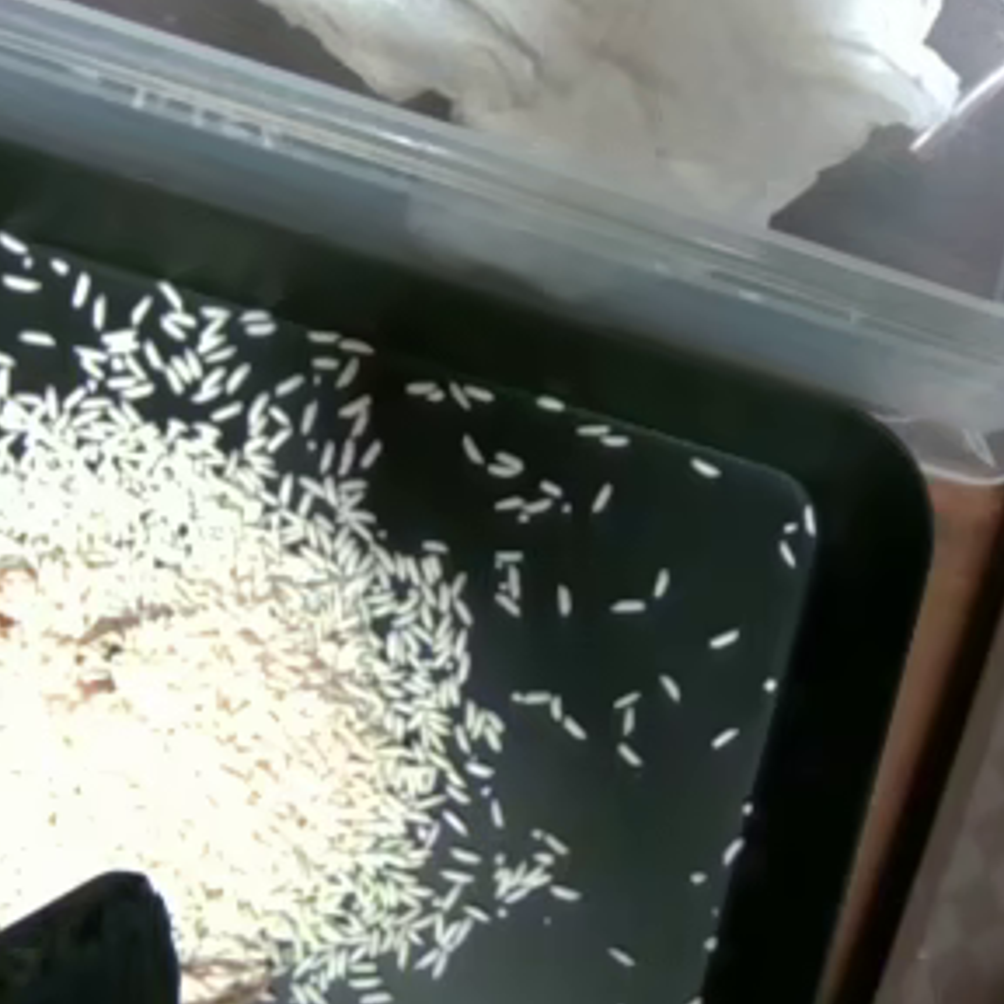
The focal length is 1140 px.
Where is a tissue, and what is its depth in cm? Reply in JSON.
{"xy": [674, 40], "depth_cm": 23.5}
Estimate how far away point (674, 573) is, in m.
0.262
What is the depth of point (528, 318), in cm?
23.5
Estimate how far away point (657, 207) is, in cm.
15.5
